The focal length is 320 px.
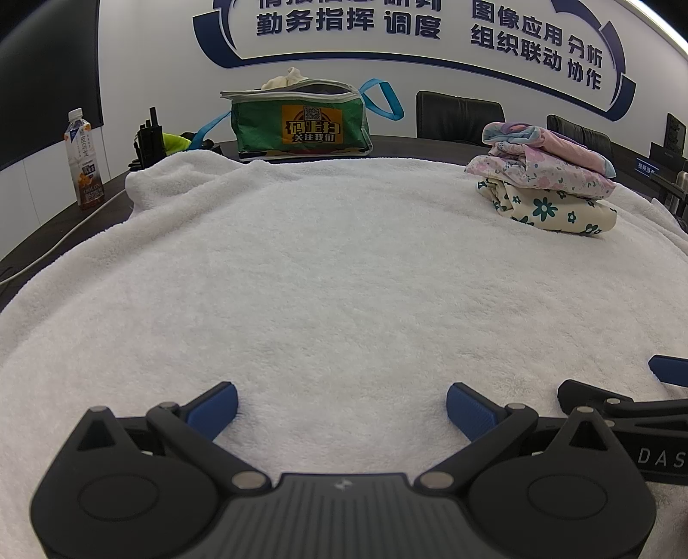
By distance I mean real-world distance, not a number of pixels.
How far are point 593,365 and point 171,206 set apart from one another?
1.376 ft

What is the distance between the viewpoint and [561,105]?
6.239 ft

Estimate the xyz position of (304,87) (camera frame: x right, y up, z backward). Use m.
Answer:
(-0.079, 0.439, -0.516)

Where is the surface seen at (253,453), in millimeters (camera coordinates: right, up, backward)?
(-41, -64, -130)

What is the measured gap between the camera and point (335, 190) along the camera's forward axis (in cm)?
40.3

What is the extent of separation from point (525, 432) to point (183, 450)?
9.0cm

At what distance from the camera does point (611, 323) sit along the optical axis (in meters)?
0.198

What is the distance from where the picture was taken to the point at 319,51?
72.68 inches

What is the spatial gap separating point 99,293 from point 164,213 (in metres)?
0.121

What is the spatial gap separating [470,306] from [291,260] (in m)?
0.144

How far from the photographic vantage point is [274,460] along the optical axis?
0.128 meters

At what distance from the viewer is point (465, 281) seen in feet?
0.784

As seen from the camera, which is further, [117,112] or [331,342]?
[117,112]

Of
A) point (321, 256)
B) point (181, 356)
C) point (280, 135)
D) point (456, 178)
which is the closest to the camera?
point (181, 356)

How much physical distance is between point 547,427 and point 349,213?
0.996ft

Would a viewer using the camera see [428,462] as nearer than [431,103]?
Yes

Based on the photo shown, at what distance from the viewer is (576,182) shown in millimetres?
287

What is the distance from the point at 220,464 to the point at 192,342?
137 millimetres

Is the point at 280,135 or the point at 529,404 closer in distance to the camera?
the point at 529,404

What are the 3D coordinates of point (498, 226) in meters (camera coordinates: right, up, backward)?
(0.175, 0.096, -0.326)

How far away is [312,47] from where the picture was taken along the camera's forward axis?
1.820m

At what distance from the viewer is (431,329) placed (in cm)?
19.6

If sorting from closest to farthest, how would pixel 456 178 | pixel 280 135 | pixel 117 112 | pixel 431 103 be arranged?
pixel 456 178, pixel 280 135, pixel 431 103, pixel 117 112
